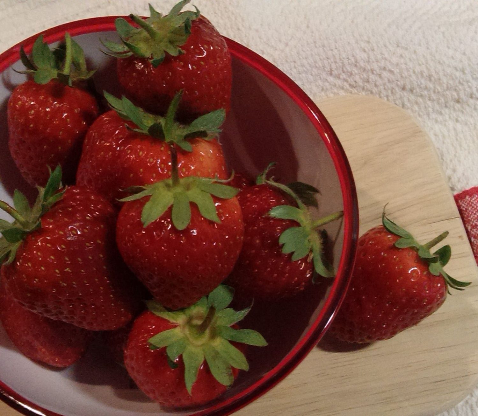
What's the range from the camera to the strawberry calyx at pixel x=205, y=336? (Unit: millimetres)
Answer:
roughly 216 millimetres
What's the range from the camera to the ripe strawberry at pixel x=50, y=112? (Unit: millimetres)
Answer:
roughly 228 millimetres
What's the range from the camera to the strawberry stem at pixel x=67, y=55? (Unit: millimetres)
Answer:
roughly 225 millimetres
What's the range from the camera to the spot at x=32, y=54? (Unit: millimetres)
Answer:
roughly 225 millimetres
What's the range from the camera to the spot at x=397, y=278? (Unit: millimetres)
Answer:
roughly 245 millimetres
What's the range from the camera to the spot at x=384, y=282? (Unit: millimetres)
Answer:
roughly 248 millimetres
